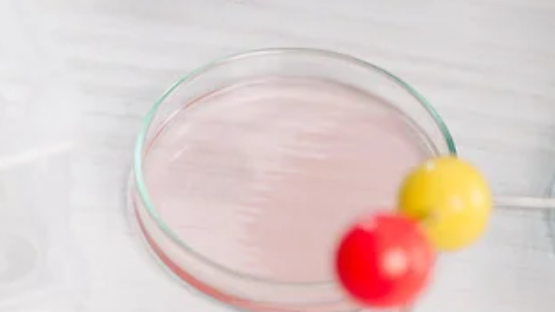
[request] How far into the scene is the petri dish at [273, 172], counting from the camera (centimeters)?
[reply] 58.8 centimeters
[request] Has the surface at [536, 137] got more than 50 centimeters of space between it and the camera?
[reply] Yes
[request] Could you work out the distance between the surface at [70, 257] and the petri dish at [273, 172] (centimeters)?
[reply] 6.0 centimeters
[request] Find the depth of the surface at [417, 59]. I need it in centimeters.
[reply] 62.2 centimeters
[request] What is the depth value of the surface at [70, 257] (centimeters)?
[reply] 56.6 centimeters
